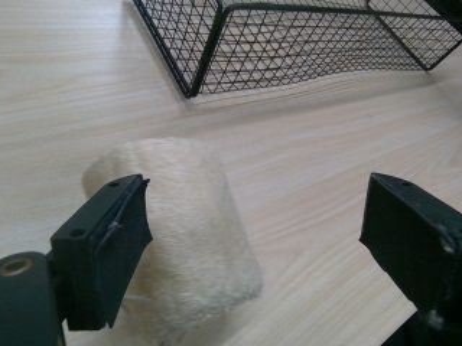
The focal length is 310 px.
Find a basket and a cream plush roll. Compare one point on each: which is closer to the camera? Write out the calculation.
Basket: at (241, 45), depth ≈ 29.9 cm
Cream plush roll: at (197, 277), depth ≈ 11.5 cm
Compare the depths: 11.5 < 29.9
Closer: cream plush roll
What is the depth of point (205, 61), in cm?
20.5
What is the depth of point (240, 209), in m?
0.206
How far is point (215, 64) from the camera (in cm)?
27.2
